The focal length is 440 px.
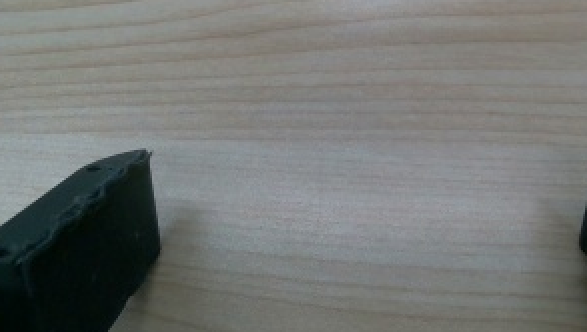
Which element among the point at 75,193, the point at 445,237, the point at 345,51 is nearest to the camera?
the point at 75,193

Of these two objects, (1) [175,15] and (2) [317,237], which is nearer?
(2) [317,237]

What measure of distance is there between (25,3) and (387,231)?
12.4 centimetres

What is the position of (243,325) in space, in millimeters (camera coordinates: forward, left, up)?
(92, 10, -32)

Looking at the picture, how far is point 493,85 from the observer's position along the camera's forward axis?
109 millimetres

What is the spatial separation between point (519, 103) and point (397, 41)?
36 mm

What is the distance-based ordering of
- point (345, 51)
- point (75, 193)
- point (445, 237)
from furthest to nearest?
point (345, 51)
point (445, 237)
point (75, 193)

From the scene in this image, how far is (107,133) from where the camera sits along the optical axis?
0.112 meters

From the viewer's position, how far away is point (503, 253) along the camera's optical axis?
0.093 m

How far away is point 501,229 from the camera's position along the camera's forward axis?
3.74 inches

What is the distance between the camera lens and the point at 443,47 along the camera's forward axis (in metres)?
0.115

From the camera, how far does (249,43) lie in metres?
0.120

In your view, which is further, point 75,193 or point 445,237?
point 445,237

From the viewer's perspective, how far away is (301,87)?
11.4 centimetres

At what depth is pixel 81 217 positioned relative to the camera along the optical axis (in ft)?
0.218

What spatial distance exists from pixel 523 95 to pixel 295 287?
0.075 metres

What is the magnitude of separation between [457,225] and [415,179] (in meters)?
0.014

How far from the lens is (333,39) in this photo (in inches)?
4.68

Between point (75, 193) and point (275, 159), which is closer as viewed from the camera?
point (75, 193)

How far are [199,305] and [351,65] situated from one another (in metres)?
0.069

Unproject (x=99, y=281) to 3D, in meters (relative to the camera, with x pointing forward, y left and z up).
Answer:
(0.072, 0.030, -0.018)

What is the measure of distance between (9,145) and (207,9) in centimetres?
6.2

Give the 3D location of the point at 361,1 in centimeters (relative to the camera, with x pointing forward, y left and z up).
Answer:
(12.4, -2.0, 4.9)
